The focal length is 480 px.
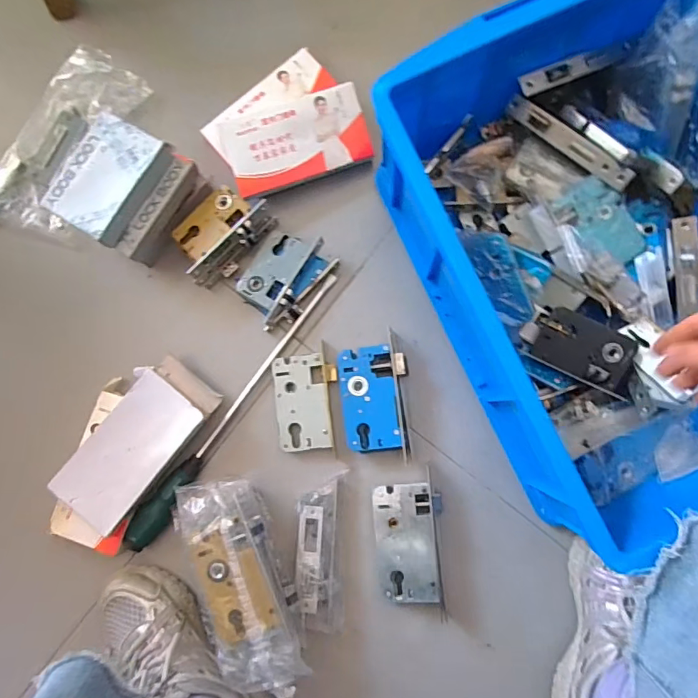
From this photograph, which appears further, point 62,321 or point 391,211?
point 62,321

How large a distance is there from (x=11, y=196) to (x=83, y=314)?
0.546 meters

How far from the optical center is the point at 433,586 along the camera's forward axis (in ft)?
1.684

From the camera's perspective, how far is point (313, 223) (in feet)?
2.019

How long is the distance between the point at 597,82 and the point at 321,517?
604mm

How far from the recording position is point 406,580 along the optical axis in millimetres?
521

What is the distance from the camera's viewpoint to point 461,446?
57.0cm

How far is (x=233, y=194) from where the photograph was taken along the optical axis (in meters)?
0.576

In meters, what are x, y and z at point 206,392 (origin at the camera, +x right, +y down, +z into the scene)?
(-0.169, 0.052, 0.567)

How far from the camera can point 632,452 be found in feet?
1.640

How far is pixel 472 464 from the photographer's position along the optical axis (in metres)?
0.563

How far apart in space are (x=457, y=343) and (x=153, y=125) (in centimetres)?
47.4

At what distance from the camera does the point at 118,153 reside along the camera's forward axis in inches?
20.91

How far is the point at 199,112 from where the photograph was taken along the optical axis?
0.651m

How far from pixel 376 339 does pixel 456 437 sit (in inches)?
6.03

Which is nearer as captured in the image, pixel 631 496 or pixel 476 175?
pixel 631 496

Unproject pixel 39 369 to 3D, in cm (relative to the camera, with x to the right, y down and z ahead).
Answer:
(-69.7, 4.6, 107.5)

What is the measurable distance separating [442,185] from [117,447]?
0.489 m

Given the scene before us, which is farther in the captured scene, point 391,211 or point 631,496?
point 391,211

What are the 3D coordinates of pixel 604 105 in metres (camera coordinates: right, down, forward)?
(0.305, -0.290, 0.569)

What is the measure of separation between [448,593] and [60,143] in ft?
2.473
